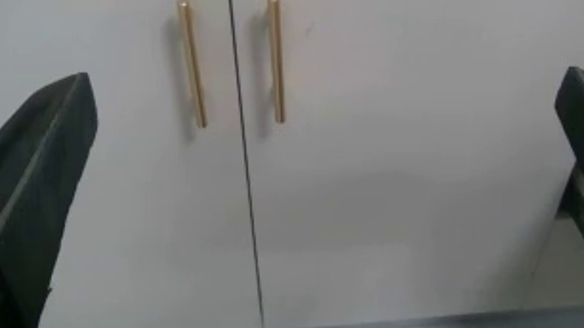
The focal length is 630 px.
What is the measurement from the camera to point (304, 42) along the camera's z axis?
1.974 feet

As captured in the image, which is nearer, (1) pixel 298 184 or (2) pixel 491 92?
(2) pixel 491 92

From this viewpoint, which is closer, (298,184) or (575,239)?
(298,184)

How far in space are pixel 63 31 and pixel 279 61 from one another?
0.653 ft

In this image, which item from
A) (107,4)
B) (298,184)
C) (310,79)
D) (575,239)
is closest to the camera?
(107,4)

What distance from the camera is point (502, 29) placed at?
0.612 m

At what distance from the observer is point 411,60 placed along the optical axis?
24.82 inches

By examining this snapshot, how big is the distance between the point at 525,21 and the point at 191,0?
321mm

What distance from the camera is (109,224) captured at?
2.533ft

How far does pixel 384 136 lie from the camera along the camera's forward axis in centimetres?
70.7

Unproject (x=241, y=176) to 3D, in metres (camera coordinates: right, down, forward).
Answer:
(-0.059, 0.013, 0.734)

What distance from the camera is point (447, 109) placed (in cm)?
68.5

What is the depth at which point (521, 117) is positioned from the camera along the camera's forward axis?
70.3 centimetres

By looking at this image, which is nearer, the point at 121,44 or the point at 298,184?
the point at 121,44

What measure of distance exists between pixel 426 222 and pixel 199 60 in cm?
38.6

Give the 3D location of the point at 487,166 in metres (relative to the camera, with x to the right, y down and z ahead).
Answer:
(0.232, 0.002, 0.758)

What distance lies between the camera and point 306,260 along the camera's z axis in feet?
2.841

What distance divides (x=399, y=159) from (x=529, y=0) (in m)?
0.230

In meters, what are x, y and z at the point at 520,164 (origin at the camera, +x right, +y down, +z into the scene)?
(0.273, 0.000, 0.763)

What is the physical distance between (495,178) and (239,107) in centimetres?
33.4

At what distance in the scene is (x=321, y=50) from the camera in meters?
0.610

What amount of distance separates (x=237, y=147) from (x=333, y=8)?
0.200 m

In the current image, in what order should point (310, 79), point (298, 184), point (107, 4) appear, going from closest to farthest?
point (107, 4) → point (310, 79) → point (298, 184)
